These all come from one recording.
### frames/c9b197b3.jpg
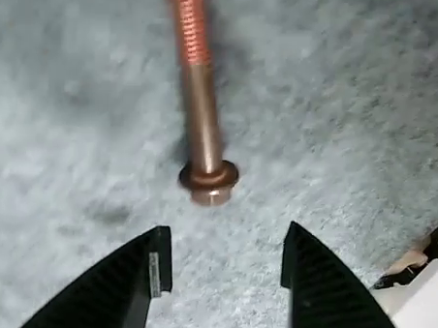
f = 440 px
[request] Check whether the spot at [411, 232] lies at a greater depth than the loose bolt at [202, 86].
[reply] Yes.
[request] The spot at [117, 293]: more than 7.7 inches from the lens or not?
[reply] No.
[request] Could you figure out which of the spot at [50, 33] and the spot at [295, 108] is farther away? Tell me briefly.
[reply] the spot at [295, 108]
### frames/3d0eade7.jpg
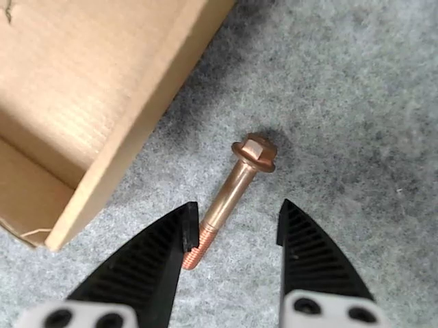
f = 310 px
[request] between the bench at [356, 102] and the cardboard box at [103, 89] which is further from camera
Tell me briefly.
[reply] It would be the cardboard box.
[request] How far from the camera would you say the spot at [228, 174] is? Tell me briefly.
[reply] 5.9 inches, roughly.
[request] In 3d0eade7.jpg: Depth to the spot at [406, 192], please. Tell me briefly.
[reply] It's about 5.4 inches away.
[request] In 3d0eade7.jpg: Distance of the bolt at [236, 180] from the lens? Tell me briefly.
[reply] It's about 5.8 inches away.
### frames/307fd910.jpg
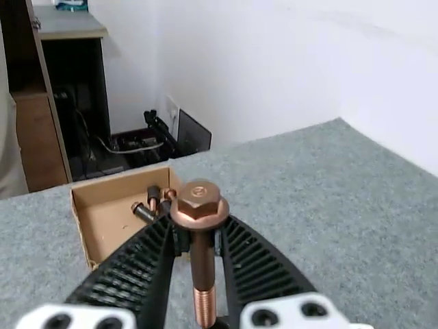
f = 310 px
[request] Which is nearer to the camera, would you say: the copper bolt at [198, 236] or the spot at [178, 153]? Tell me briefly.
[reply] The copper bolt at [198, 236] is closer.
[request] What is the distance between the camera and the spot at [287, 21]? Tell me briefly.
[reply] I'd estimate 32.9 inches.
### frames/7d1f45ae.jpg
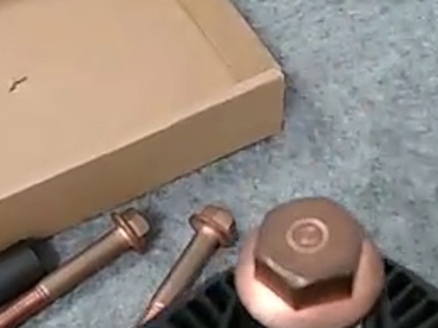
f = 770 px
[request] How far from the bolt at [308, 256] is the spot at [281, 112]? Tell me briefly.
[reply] About 10.4 inches apart.
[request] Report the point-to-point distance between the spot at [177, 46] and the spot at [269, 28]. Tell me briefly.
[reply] Straight line: 2.1 inches.
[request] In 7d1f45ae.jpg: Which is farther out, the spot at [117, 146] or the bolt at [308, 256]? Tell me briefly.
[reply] the spot at [117, 146]
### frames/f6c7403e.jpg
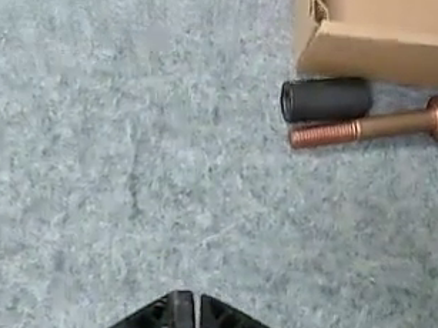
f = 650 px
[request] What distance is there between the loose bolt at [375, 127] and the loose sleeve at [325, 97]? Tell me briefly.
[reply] My estimate is 1.0 inches.
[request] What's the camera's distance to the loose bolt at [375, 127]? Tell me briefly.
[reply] The camera is 11.0 inches from the loose bolt at [375, 127].
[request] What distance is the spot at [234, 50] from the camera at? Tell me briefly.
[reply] The spot at [234, 50] sits about 11.7 inches away.
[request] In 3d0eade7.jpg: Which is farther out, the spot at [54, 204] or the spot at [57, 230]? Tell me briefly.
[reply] Looks like the spot at [54, 204].
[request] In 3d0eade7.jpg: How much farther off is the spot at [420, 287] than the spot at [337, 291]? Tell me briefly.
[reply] 2.5 inches farther.
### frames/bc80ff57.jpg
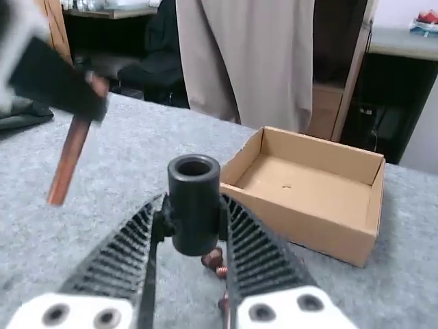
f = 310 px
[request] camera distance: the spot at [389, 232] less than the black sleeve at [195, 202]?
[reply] No.
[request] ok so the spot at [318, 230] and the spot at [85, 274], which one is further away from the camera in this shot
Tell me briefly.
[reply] It's the spot at [318, 230].
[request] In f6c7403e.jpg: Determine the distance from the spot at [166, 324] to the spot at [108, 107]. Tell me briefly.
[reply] 7.0 inches
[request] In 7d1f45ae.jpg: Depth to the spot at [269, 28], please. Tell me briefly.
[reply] Estimated at 16.9 inches.
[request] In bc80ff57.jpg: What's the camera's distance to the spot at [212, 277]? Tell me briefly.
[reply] I'd say 10.2 inches.
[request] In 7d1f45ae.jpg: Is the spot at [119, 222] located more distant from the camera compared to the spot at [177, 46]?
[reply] No.
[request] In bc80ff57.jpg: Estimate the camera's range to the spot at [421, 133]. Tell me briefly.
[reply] About 56.3 inches.
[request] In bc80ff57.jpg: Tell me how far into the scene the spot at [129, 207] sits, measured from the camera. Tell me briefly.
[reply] Estimated at 12.9 inches.
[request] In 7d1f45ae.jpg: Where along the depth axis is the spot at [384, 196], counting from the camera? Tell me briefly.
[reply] Its depth is about 13.8 inches.
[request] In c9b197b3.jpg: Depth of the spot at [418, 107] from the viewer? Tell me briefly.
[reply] It's 7.2 inches away.
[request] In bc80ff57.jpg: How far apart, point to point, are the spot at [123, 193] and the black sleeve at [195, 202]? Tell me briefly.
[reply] Estimated: 10.1 inches.
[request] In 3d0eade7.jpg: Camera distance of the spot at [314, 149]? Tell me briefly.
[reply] 5.5 inches.
